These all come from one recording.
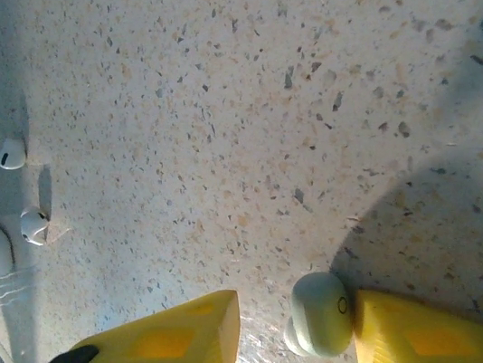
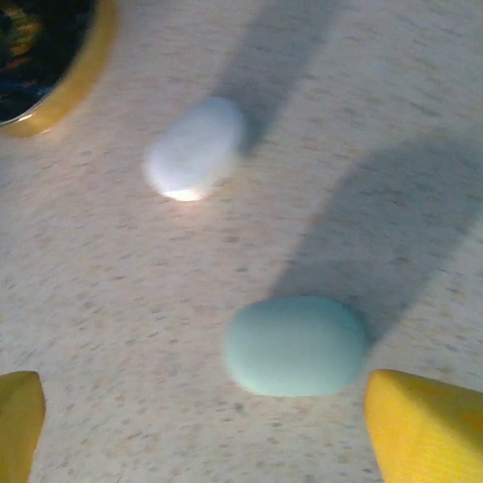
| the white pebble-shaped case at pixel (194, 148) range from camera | 8 inches |
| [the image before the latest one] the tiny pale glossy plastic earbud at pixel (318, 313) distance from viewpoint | 3 inches |
